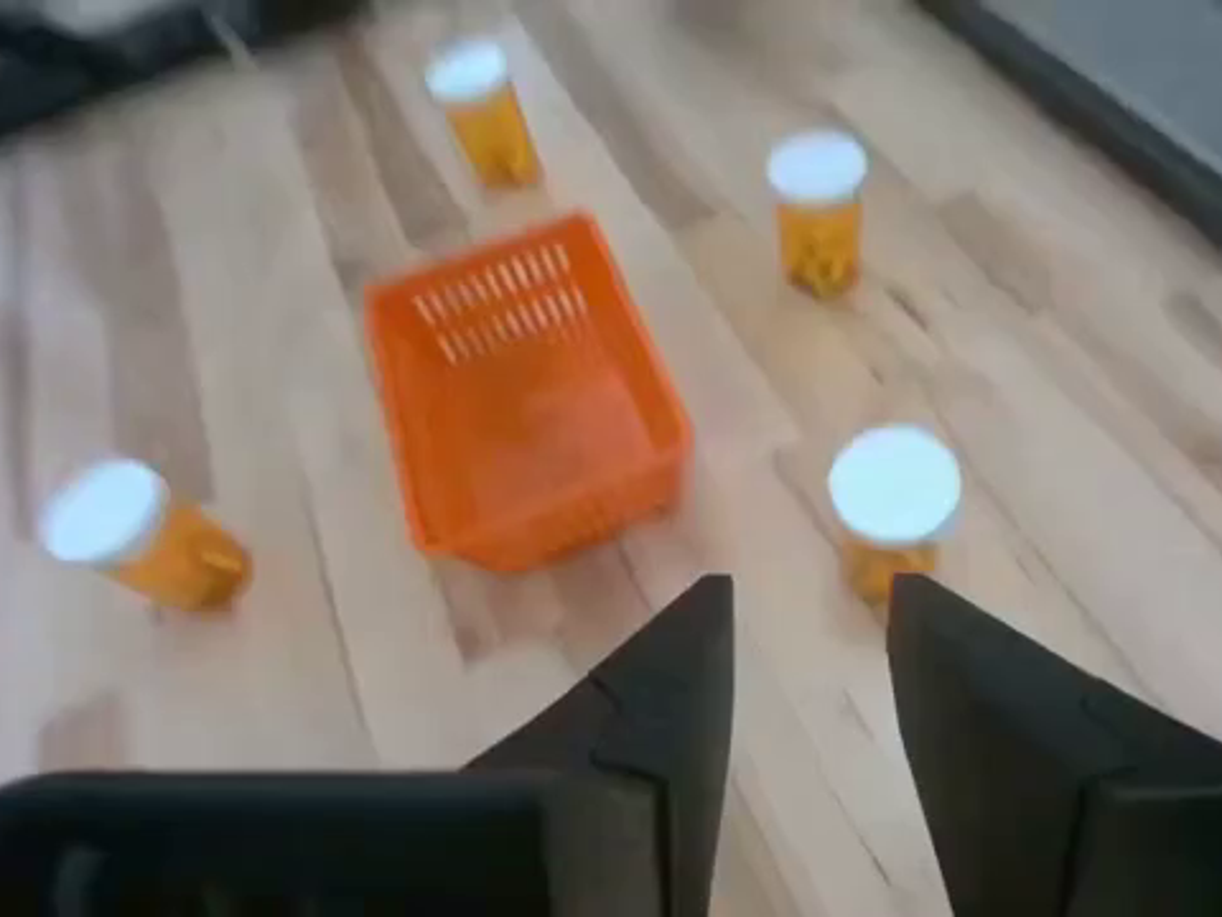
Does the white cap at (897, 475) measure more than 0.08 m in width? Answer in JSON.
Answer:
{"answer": false}
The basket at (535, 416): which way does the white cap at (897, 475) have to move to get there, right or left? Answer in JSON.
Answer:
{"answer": "left"}
